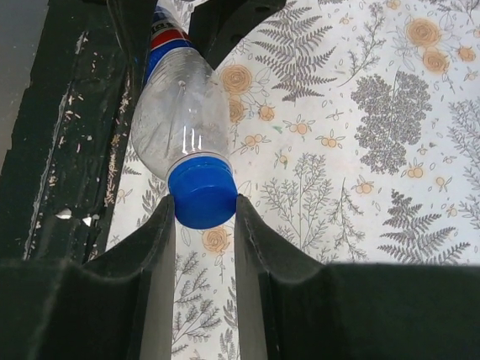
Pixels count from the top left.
[request] If the robot collected items in top-down order as shown in the photo, which of the blue cap near (x=203, y=187) or the bottle near (x=181, y=112) would be collected later?
(a) the blue cap
(b) the bottle
[reply] (a)
[request] With scissors working down from the picture's top, which of the bottle near (x=181, y=112) or the blue cap near (x=203, y=187) do they reach first?
(a) the bottle
(b) the blue cap
[reply] (a)
